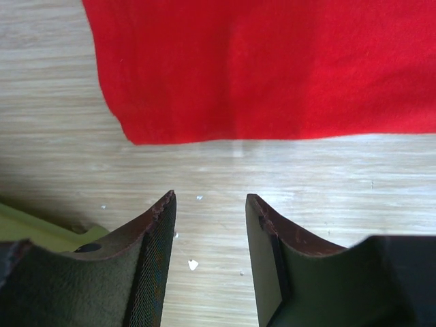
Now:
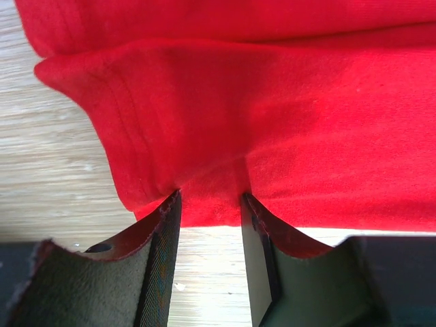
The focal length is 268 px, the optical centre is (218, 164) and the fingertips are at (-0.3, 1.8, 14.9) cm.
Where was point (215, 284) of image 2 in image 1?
[229, 263]
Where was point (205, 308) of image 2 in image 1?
[212, 294]
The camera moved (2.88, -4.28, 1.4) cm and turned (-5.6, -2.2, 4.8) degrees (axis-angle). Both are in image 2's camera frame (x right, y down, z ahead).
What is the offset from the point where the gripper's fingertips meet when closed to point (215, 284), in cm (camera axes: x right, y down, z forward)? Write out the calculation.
Match in image 1: (229, 263)
Lens distortion: small
Without the rotation = (229, 263) rotated by (5.6, 2.2, -4.8) degrees = (246, 233)
Parallax in y = 233 − 284 = -51 px
Pixels from centre = 233 − 164 = 69 px
Depth = (focal length × move down − pixels from centre × move ahead) ÷ parallax = (268 × (-4.28) − 69 × 1.4) ÷ (-51) = (-1147.04 − 96.6) ÷ (-51) = -1243.64 ÷ (-51) = 24.4 cm
Right of the camera = (x − centre x) × depth ÷ focal length = (215 − 218) × 24.4 ÷ 268 = -0.3 cm
Down from the camera = (y − centre y) × depth ÷ focal length = (284 − 164) × 24.4 ÷ 268 = 10.9 cm
Offset = (right, down, depth) − fingertips = (-0.3, 10.9, 24.4) − (-0.3, 1.8, 14.9) = (0.0, 9.1, 9.5) cm
If I closed now, would that point be between the fingertips? no
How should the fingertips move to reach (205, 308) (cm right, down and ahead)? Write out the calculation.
Match in image 1: (212, 294)
Lens distortion: small
Without the rotation = (212, 294) rotated by (5.6, 2.2, -4.8) degrees = (232, 263)
Parallax in y = 263 − 308 = -45 px
Pixels from centre = 263 − 164 = 99 px
Depth = (focal length × move down − pixels from centre × move ahead) ÷ parallax = (268 × (-4.28) − 99 × 1.4) ÷ (-45) = (-1147.04 − 138.6) ÷ (-45) = -1285.64 ÷ (-45) = 28.6 cm
Right of the camera ≈ -1.4 cm
Down from the camera ≈ 15.5 cm
Offset = (right, down, depth) − fingertips = (-1.4, 15.5, 28.6) − (-0.3, 1.8, 14.9) = (-1.1, 13.7, 13.7) cm
If I closed now, would that point be between the fingertips? no
